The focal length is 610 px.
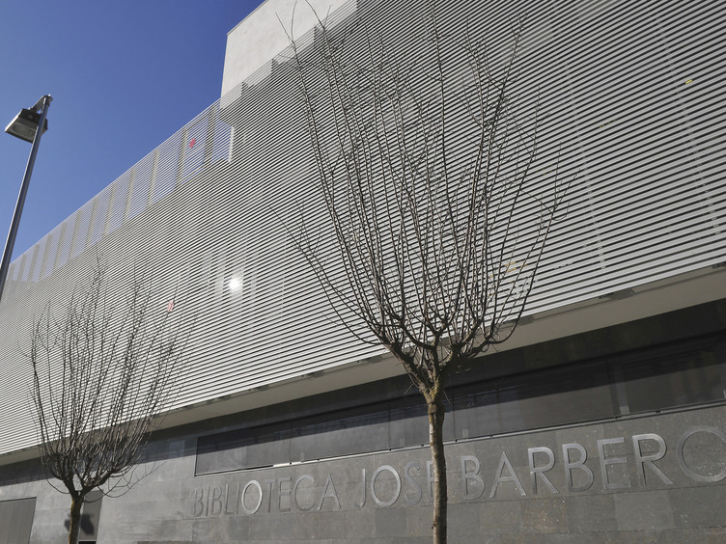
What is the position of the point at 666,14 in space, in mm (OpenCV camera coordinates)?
(4355, -3691, 8628)

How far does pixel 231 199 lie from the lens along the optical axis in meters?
15.2

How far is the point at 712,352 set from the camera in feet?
26.4

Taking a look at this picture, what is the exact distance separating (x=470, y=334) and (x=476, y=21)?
7.76m

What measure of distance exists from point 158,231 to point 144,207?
1806 millimetres

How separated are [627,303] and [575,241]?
3.55ft

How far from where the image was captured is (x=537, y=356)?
9.84m

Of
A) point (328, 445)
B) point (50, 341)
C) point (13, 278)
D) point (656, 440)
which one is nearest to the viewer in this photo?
point (656, 440)

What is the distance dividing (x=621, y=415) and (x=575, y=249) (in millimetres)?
2456

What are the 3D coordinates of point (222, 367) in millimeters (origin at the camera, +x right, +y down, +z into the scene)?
(-3084, 2090, 13479)

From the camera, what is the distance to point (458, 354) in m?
5.21

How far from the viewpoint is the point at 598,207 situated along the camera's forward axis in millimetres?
8329

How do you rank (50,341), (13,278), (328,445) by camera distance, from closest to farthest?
(328,445)
(50,341)
(13,278)

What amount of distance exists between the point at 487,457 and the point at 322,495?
3711 mm

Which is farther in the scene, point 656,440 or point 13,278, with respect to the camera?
point 13,278

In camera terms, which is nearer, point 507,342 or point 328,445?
point 507,342

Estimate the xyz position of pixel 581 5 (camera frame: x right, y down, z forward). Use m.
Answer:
(3.48, -4.24, 9.60)

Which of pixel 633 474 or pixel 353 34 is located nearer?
pixel 633 474

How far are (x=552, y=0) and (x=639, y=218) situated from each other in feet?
14.3

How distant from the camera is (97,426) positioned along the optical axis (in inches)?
629

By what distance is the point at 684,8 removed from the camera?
846 centimetres

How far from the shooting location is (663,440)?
7.99 metres

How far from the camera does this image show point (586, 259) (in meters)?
8.25
